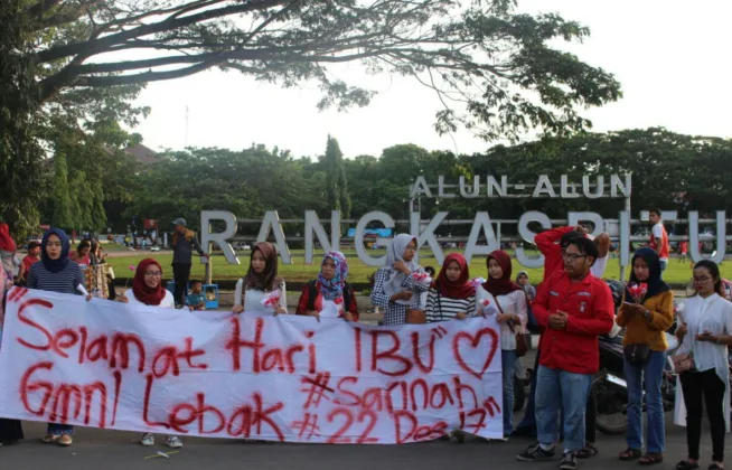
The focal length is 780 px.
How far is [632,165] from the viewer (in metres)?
56.5

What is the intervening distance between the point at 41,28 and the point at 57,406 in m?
8.01

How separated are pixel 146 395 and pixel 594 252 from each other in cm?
341

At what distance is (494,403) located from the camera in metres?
5.88

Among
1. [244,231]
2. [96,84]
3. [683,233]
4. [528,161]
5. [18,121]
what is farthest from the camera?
[244,231]

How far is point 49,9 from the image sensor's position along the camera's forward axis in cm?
1252

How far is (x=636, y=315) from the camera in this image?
5461 millimetres

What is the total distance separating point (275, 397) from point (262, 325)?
1.84 feet

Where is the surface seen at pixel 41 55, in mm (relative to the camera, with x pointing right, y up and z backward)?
(-5131, 2844, -12328)

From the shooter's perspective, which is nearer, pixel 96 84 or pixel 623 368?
pixel 623 368

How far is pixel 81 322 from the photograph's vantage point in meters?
5.95

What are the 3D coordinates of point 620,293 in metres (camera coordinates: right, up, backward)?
(2.54, -0.59, -7.77)

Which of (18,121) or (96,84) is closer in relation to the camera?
(18,121)

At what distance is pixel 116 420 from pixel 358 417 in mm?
1794

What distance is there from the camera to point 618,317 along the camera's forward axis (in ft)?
18.0

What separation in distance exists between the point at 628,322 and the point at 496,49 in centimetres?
847

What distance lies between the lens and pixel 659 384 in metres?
5.43

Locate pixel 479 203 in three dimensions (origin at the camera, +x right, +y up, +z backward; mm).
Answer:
(7665, 2152, -52531)

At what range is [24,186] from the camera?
34.9 feet

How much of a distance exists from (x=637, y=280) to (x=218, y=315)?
3086 mm

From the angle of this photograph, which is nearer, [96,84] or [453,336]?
[453,336]

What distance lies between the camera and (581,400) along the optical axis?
505 cm

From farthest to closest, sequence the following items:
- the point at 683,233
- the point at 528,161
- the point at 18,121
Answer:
the point at 528,161, the point at 683,233, the point at 18,121
